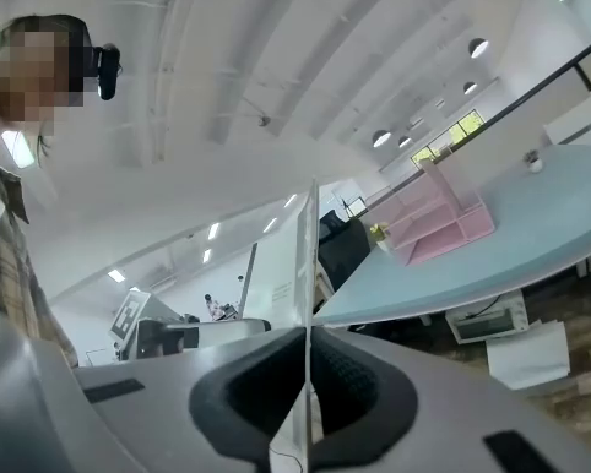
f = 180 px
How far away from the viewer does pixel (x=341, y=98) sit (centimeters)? The camera is 371.5 cm from pixel (x=341, y=98).
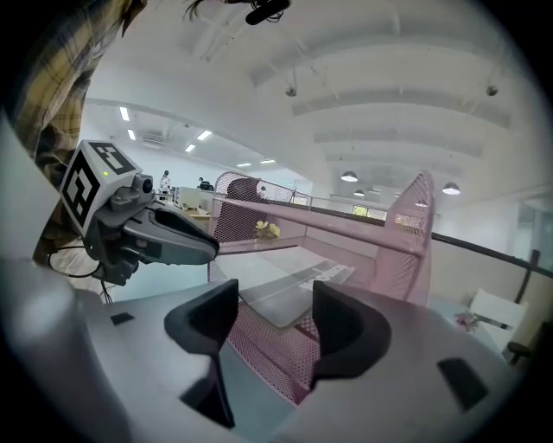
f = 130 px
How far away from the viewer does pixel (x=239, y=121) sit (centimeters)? The camera is 252.4 cm from pixel (x=239, y=121).
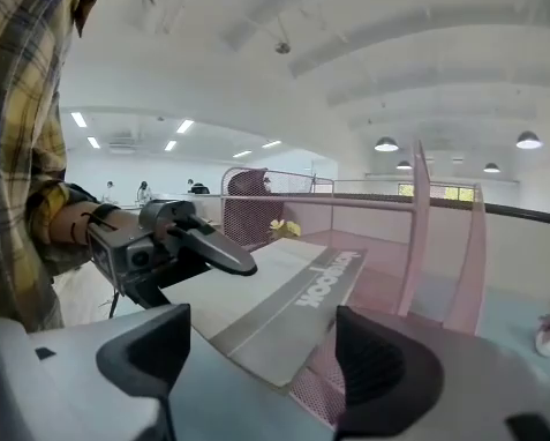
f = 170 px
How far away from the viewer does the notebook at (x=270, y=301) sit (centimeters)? The camera is 12.1 cm from the notebook at (x=270, y=301).
